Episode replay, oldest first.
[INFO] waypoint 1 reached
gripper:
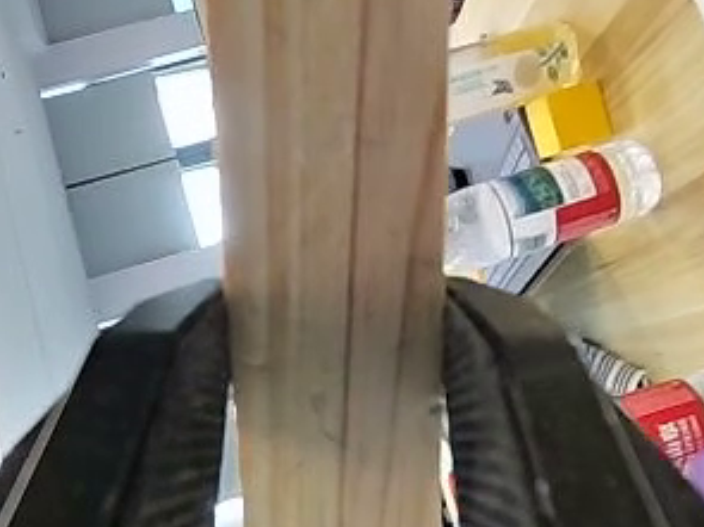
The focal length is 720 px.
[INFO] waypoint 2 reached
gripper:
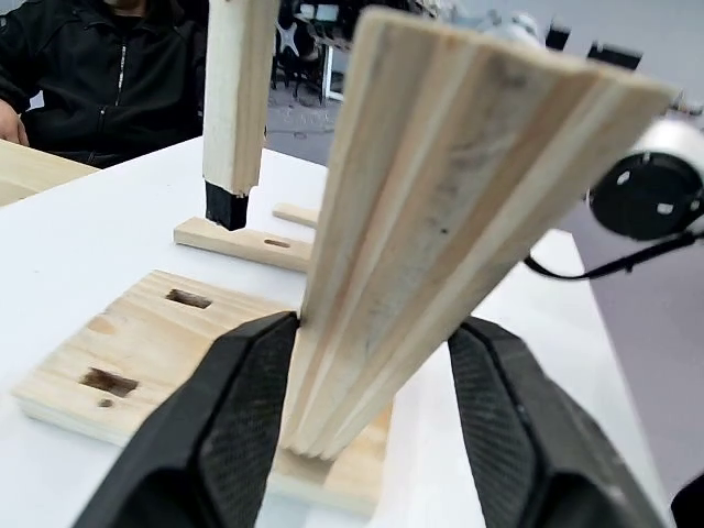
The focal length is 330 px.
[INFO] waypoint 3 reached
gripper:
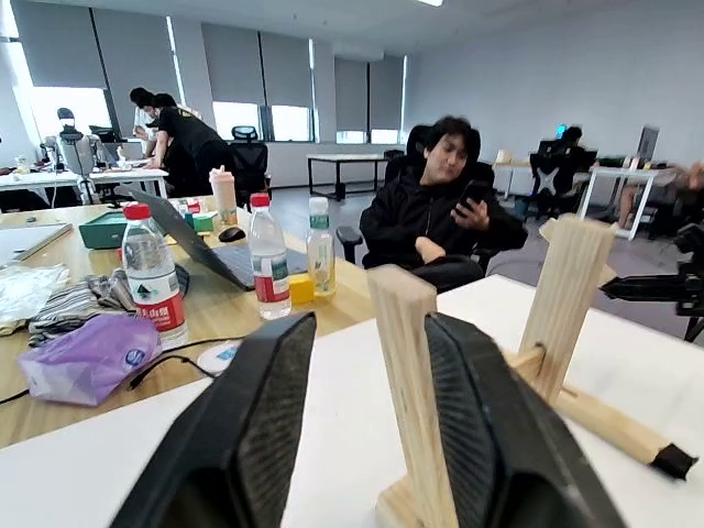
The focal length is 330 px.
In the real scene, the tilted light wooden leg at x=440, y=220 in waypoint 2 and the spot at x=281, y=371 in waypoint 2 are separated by 5.5 cm, point to point.
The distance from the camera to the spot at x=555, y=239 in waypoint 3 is 26.0 cm.
